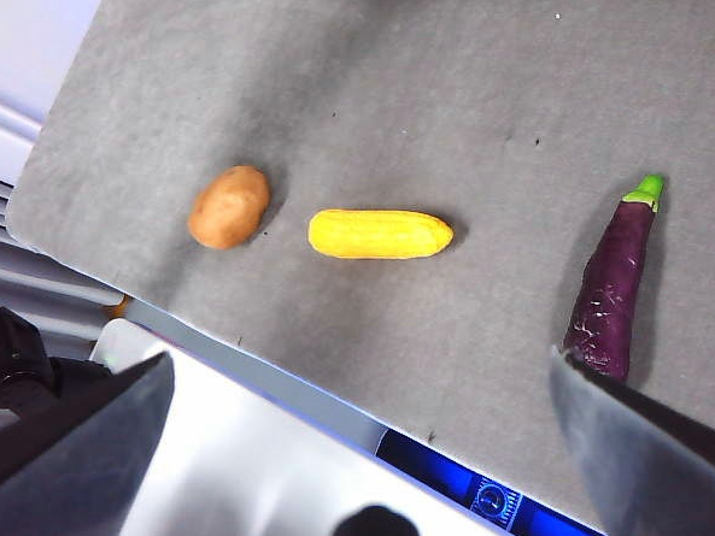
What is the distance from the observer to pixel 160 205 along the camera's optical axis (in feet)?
2.167

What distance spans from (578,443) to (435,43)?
0.470 metres

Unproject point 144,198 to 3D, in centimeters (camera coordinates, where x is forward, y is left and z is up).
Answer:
(68.1, 26.4, 8.7)

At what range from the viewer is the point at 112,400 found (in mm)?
102

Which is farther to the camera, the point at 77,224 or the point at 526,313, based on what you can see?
the point at 77,224

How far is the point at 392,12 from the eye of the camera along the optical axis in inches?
21.77

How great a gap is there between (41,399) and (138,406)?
0.475m

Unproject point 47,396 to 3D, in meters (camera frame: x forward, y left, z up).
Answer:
(0.516, 0.287, -0.120)

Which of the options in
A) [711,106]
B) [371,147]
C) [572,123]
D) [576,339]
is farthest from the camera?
[371,147]

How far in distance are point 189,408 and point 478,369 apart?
30.2 centimetres

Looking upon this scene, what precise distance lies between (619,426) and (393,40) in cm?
50.9

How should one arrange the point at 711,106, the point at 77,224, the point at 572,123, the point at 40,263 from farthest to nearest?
the point at 40,263, the point at 77,224, the point at 572,123, the point at 711,106

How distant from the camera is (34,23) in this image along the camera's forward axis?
4.304 feet

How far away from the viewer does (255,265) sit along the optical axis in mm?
559

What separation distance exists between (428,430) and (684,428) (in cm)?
34.5

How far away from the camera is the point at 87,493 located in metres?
0.096

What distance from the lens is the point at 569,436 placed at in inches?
4.83

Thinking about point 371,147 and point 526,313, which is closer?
point 526,313

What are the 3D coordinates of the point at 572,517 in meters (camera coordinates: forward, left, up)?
(0.362, -0.142, -0.165)

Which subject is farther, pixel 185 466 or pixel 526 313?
pixel 185 466

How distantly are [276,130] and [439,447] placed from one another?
370mm

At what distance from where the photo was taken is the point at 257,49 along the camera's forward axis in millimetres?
646

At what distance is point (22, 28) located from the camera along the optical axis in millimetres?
1298
